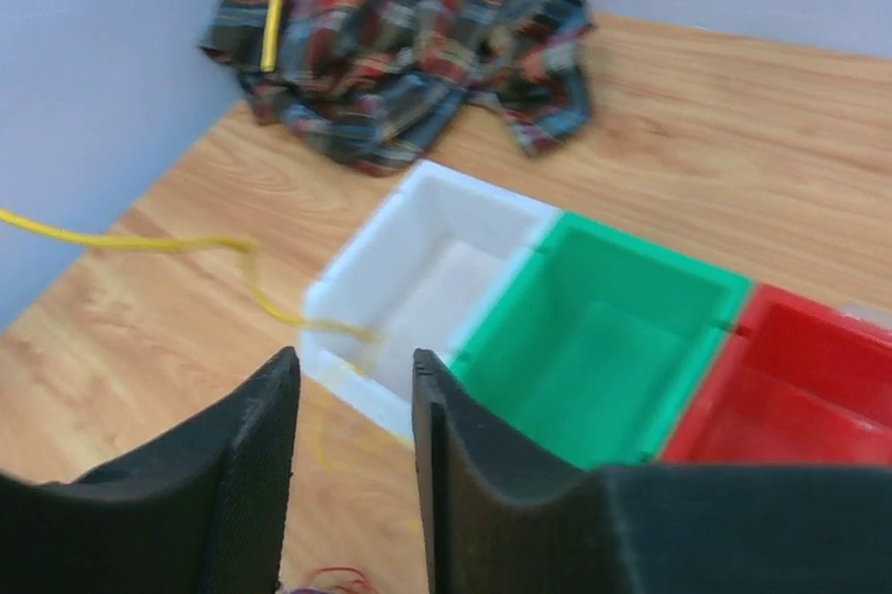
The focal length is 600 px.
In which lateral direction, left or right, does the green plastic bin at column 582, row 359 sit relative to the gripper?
right
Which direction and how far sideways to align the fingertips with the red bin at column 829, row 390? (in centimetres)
About 26.8 cm to the right.
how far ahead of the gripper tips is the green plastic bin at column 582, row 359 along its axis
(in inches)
The green plastic bin at column 582, row 359 is 6.0 in ahead.
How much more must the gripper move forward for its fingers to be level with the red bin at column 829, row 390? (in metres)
0.099 m from the fingertips.
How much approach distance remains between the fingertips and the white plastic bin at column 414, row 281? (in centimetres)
About 24.3 cm, forward only.
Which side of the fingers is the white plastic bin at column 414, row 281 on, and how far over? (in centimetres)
Close to 3.2 cm to the right.
